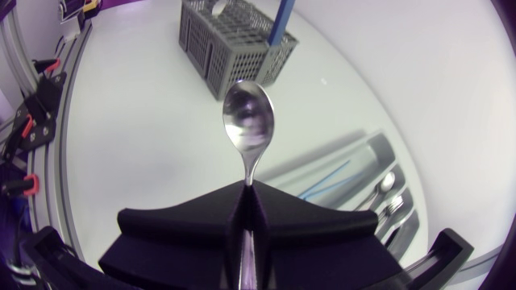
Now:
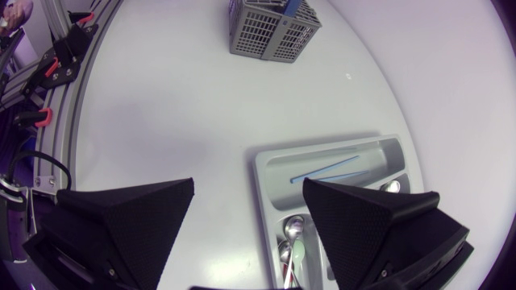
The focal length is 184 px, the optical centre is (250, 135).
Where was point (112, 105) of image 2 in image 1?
[101, 158]
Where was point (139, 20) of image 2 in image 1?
[109, 59]
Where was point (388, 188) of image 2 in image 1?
[383, 182]
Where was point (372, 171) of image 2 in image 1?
[365, 171]
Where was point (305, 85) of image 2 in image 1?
[287, 103]
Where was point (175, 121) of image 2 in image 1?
[170, 166]
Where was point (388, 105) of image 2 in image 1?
[367, 102]
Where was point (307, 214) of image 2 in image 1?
hidden
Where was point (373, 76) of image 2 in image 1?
[348, 76]
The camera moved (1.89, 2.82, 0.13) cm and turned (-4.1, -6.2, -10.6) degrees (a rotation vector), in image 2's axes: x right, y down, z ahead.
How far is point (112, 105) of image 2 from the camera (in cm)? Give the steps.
In image 1: (101, 158)
Lens distortion: too large to triangulate
Depth by eye: about 23.3 cm
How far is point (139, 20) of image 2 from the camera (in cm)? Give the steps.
In image 1: (109, 59)
Lens distortion: too large to triangulate
Depth by eye: about 31.2 cm
